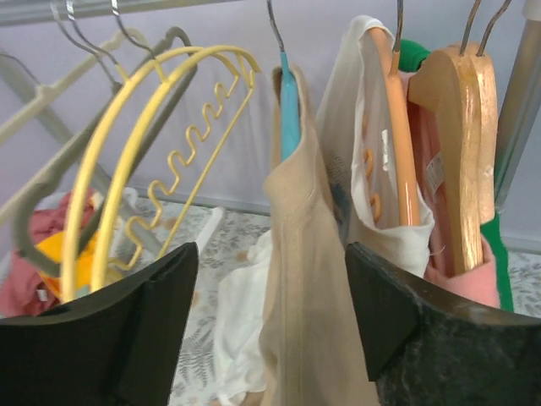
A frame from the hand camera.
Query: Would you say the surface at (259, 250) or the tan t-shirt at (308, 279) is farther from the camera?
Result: surface at (259, 250)
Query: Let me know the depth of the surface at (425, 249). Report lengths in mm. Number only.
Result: 189
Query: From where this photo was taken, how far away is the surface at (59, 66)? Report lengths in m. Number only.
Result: 0.65
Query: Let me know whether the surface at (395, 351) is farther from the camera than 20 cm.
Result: nope
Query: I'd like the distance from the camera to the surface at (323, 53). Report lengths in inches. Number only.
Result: 18
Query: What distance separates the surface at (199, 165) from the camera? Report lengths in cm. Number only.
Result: 77
